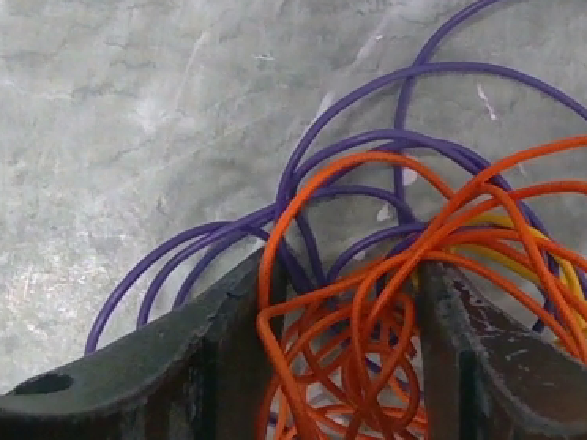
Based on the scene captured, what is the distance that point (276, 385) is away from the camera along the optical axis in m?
0.149

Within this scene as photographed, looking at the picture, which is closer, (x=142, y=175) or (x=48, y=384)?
(x=48, y=384)

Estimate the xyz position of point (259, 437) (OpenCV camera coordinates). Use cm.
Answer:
(-0.6, 4.2, 13.7)

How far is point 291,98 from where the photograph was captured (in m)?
0.143

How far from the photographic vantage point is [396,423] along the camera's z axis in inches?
5.67

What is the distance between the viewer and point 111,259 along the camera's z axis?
15.6cm

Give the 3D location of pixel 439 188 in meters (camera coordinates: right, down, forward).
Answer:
(0.032, -0.007, 0.145)

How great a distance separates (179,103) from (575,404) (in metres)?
0.103

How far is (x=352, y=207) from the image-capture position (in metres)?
0.151

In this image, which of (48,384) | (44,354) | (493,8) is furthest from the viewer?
(44,354)

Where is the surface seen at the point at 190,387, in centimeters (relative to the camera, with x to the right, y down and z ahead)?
(-1.2, 2.0, 8.6)

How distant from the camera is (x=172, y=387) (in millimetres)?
79

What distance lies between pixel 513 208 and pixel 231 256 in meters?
0.063

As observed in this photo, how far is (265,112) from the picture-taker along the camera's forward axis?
0.144m

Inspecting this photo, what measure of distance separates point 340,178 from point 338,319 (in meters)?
0.030

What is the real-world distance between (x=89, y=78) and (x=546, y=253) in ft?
0.344

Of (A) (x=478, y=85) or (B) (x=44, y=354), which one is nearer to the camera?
(A) (x=478, y=85)

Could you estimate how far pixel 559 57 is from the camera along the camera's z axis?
0.139 metres

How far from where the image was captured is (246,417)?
0.120 meters

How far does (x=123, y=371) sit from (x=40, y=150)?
3.11 inches

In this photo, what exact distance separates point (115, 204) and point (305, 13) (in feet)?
0.188

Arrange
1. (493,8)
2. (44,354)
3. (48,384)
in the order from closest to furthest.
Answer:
(48,384) → (493,8) → (44,354)

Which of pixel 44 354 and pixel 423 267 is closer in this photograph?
pixel 423 267
